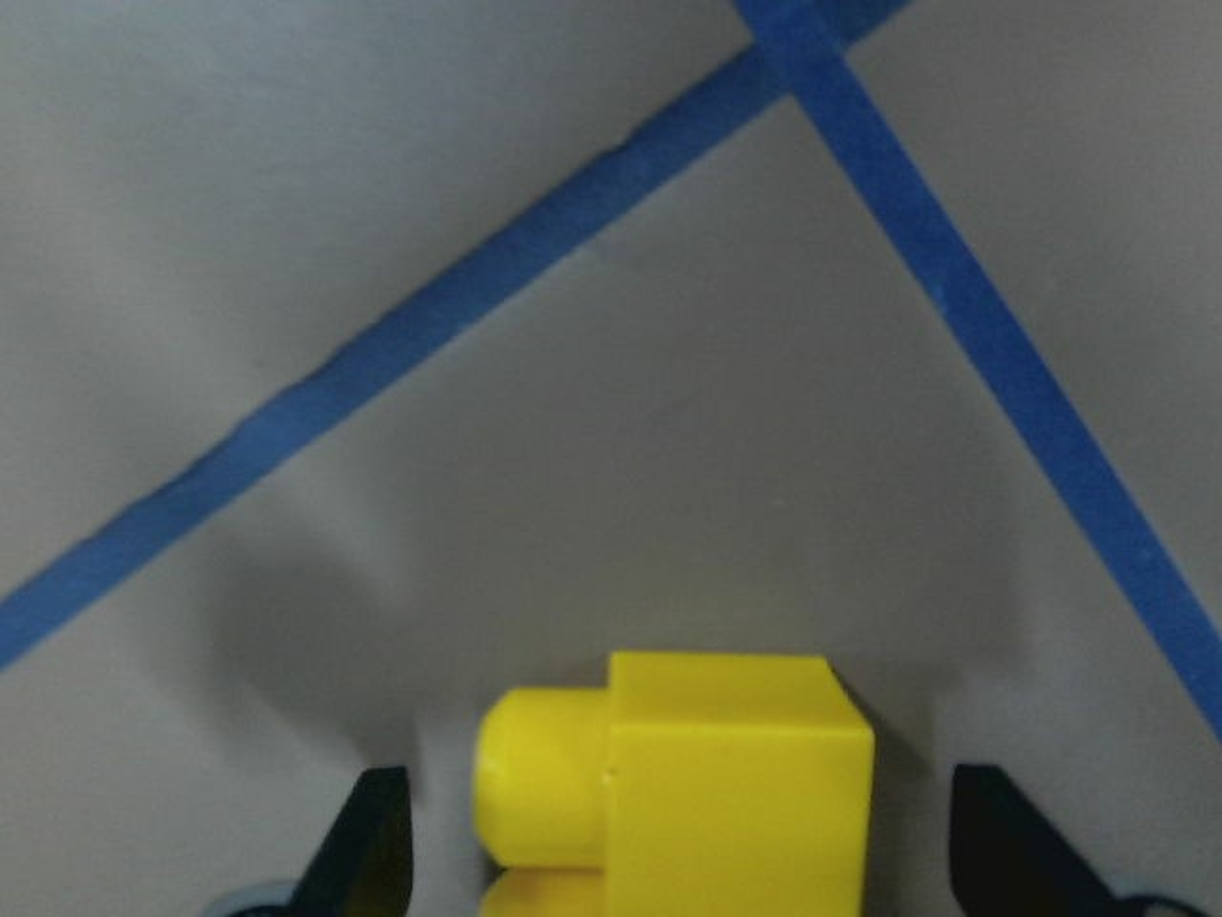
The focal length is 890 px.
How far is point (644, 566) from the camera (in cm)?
15.7
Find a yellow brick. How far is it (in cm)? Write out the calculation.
Pixel: (695, 782)
Edge pixels: (474, 784), (873, 784)
Span in the image = 873 - 474 = 399 px
Real span: about 6.1 cm
Depth = focal length * real span / span in the image = 890 * 6.1 / 399 = 13.6 cm
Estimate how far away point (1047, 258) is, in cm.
15.1
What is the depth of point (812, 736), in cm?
12.7
